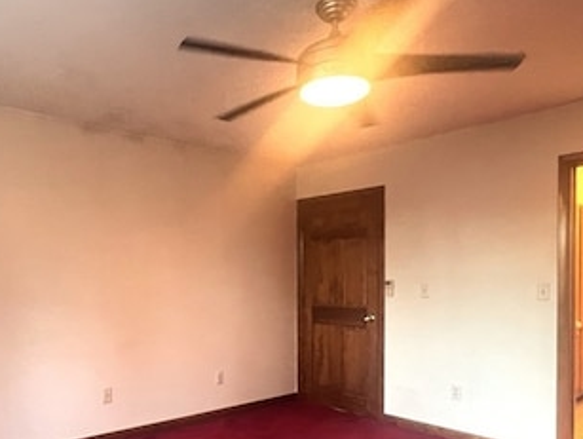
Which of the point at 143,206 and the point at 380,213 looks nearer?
the point at 143,206

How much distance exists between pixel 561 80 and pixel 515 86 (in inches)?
8.8

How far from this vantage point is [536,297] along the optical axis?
3850mm

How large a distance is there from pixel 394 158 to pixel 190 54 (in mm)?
2461

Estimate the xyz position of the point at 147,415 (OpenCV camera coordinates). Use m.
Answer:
(-1.17, 1.59, 3.68)

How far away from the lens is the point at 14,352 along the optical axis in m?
2.93

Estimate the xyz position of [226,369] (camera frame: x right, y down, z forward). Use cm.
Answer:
(-61, 139, 438)

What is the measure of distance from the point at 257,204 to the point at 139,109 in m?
1.77

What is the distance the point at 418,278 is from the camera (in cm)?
441

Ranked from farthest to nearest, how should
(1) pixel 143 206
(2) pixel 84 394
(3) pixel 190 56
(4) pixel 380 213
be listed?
(4) pixel 380 213
(1) pixel 143 206
(2) pixel 84 394
(3) pixel 190 56

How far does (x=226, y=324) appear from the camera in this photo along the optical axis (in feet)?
14.5

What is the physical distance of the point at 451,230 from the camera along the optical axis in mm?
4282

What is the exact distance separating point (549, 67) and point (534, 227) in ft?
3.89

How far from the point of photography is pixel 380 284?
4.62 metres

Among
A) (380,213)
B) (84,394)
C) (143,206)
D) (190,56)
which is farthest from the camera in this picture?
(380,213)

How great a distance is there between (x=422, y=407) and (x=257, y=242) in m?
2.03

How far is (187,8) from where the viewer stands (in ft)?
7.22

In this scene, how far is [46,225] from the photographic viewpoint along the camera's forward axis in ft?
10.6

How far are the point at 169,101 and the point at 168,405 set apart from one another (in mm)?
2400

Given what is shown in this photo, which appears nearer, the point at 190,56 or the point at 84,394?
the point at 190,56

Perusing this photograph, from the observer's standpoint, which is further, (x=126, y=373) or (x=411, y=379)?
(x=411, y=379)

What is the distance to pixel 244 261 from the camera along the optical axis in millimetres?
4656

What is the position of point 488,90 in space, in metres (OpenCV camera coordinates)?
(1.13, -0.74, 3.48)
